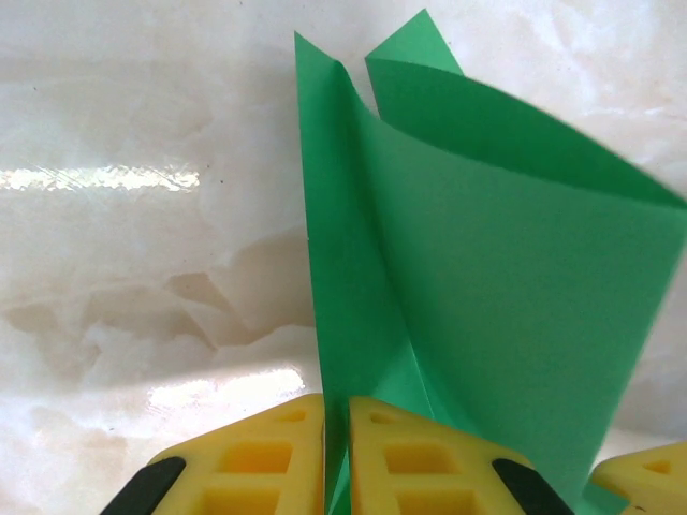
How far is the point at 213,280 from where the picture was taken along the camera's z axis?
10.1 cm

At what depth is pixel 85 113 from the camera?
8.7 cm

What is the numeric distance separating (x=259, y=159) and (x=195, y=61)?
24 mm

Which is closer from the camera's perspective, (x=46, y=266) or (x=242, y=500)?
(x=242, y=500)

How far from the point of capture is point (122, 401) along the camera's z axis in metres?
0.105

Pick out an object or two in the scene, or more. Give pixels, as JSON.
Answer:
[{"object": "paper plane", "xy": [506, 279]}]

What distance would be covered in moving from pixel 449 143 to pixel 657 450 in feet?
0.303

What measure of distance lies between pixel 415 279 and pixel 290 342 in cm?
3.6

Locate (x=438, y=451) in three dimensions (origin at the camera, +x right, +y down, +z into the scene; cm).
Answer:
(1.7, 3.2, 7.1)

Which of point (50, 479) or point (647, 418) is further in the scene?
point (647, 418)

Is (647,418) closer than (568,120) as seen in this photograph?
No

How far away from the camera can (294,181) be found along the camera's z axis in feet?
0.324

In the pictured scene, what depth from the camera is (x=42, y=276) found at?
0.094 m

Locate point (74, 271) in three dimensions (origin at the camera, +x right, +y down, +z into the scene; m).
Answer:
(-0.059, 0.002, 0.095)

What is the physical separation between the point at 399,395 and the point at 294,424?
0.047 meters

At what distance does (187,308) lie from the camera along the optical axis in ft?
0.334

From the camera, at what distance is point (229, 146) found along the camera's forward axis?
3.70 inches

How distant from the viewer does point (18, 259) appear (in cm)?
9.2
